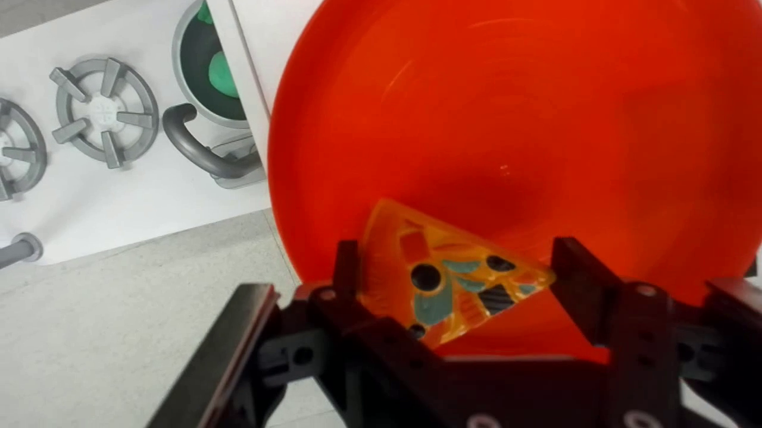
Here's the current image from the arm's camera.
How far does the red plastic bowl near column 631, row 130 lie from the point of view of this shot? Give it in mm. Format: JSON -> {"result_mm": 166}
